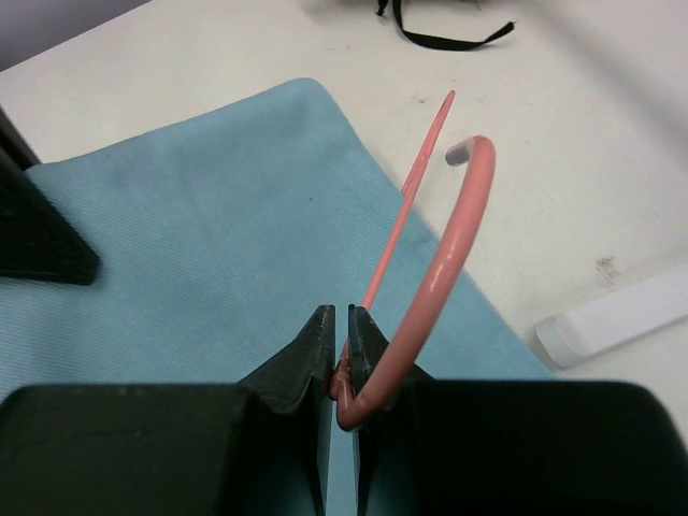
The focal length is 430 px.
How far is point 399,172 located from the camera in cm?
33.6

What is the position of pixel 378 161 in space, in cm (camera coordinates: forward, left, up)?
(34.3, -3.1, 7.6)

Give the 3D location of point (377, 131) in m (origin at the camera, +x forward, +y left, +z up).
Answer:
(0.355, -0.032, 0.104)

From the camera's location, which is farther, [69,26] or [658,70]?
[69,26]

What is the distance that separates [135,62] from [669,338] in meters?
0.509

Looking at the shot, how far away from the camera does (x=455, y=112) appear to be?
35.2 centimetres

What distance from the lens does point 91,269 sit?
0.175 meters

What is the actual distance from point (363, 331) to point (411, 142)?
26.3 centimetres

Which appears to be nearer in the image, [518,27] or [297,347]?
[297,347]

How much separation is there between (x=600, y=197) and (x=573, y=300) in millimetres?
84

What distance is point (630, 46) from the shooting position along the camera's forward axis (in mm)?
355

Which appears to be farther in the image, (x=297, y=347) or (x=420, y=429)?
(x=297, y=347)

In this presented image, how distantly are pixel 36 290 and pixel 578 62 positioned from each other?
0.416 meters

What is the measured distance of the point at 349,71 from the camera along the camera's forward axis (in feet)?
1.261

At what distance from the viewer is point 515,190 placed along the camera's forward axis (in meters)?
0.317

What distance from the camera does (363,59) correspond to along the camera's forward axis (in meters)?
0.388

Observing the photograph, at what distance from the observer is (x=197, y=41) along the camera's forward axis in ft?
1.399

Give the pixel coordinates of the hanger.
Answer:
(452,231)
